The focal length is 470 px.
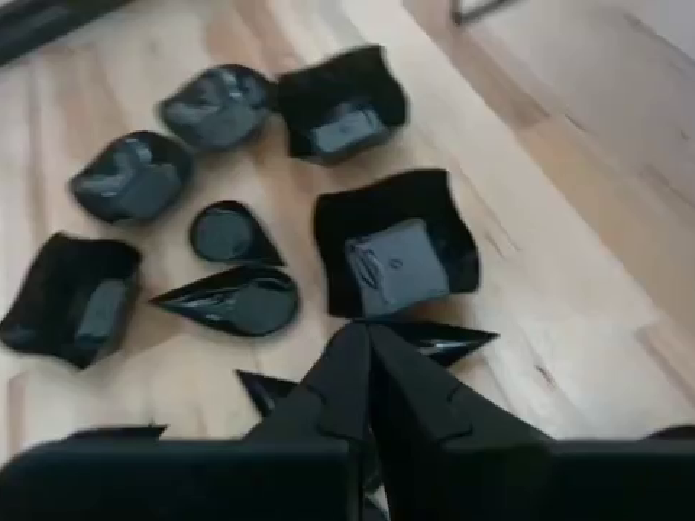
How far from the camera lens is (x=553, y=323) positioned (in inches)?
10.69

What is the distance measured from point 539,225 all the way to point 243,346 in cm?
20.0

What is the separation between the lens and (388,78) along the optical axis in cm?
33.2

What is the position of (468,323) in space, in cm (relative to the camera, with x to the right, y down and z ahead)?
(7.0, 3.7, 28.0)

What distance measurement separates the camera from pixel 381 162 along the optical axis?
0.342 m

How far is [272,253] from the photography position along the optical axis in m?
0.316

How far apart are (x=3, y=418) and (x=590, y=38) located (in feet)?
1.635

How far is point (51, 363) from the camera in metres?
0.314

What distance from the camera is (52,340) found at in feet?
0.959

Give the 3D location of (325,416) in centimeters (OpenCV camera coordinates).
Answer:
(-0.3, 2.1, 6.5)

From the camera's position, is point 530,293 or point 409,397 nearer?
point 409,397

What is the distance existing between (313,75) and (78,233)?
0.222 metres

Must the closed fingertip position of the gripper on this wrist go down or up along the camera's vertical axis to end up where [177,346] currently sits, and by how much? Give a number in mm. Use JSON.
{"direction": "down", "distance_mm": 38}

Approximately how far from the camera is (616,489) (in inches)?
1.48

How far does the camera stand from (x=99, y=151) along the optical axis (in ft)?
1.319

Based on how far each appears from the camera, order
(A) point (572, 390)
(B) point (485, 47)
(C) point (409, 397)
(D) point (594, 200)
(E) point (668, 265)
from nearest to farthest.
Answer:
1. (C) point (409, 397)
2. (A) point (572, 390)
3. (E) point (668, 265)
4. (D) point (594, 200)
5. (B) point (485, 47)

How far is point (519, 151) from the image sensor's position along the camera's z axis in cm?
32.7

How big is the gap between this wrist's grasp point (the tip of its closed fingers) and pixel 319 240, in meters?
0.184

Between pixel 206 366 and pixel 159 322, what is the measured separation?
0.166 ft

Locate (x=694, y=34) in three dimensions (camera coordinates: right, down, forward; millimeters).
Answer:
(245, -160, 345)

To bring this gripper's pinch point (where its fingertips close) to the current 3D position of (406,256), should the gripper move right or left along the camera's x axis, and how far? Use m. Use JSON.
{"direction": "right", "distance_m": 0.033}

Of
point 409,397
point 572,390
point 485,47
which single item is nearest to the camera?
point 409,397

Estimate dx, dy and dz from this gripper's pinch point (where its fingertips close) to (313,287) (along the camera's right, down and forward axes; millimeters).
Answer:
(-27, -1, 198)

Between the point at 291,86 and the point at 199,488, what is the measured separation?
34.5 centimetres

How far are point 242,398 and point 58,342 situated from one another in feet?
0.415

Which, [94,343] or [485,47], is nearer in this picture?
[94,343]

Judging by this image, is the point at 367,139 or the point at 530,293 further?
the point at 367,139
